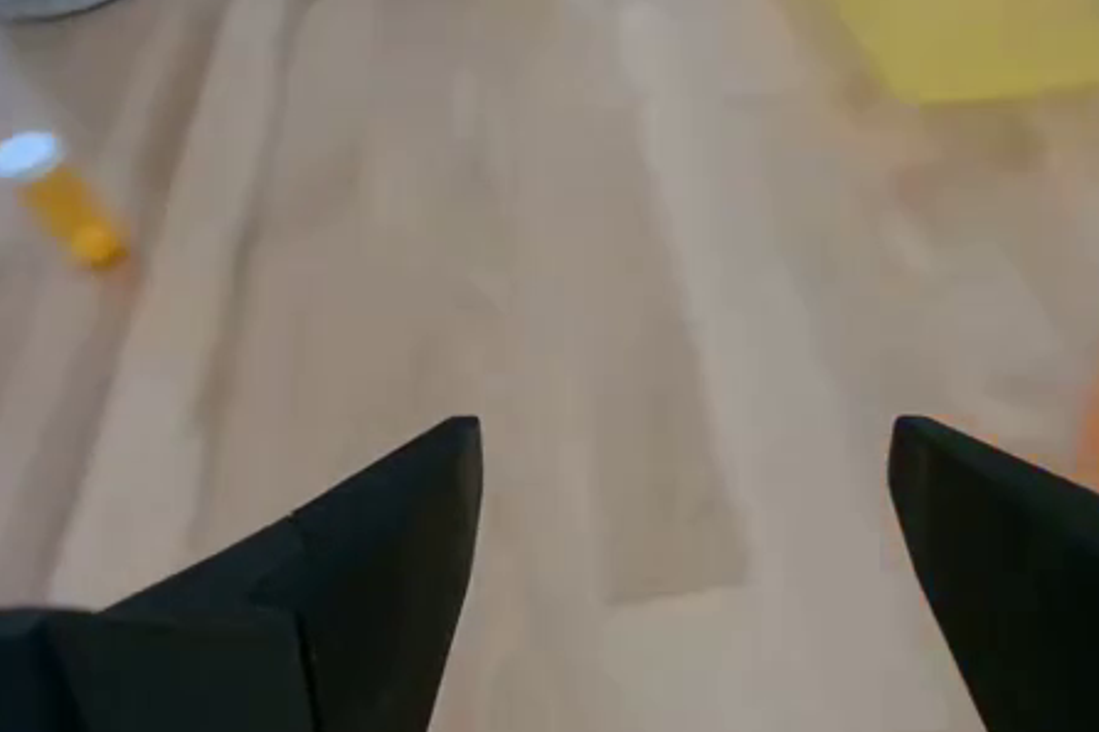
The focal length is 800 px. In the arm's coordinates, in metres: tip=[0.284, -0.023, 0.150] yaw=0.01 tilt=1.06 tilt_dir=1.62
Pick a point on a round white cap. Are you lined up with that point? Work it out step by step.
Round white cap: pixel (25, 156)
Spot straight below the gripper: (681, 730)
Offset right in the picture ≈ -0.252 m
Offset up in the picture ≈ 0.199 m
Picture right, in the arm's axes = (cos(yaw), sin(yaw)) = (cos(0.01), sin(0.01)) = (1.000, 0.010)
Picture up, in the arm's axes = (-sin(yaw), cos(yaw)) = (-0.010, 1.000)
Move = offset right × picture right + offset up × picture up = -0.252 × (1.000, 0.010) + 0.199 × (-0.010, 1.000) = (-0.254, 0.196) m
New position = tip + move = (0.284, -0.023) + (-0.254, 0.196) = (0.030, 0.173) m
Distance to move = √((-0.254)² + 0.196²) = 0.321 m
Lined up (within 0.02 m)? 0.321 ≥ 0.02, so no
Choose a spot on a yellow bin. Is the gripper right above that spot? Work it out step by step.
Yellow bin: pixel (989, 13)
Spot straight below the gripper: (681, 730)
Offset right in the picture ≈ 0.157 m
Offset up in the picture ≈ 0.278 m
Picture right, in the arm's axes = (cos(yaw), sin(yaw)) = (cos(0.01), sin(0.01)) = (1.000, 0.010)
Picture up, in the arm's axes = (-sin(yaw), cos(yaw)) = (-0.010, 1.000)
Move = offset right × picture right + offset up × picture up = 0.157 × (1.000, 0.010) + 0.278 × (-0.010, 1.000) = (0.154, 0.280) m
New position = tip + move = (0.284, -0.023) + (0.154, 0.280) = (0.438, 0.257) m
Distance to move = √(0.154² + 0.280²) = 0.320 m
Lined up (within 0.02 m)? 0.320 ≥ 0.02, so no
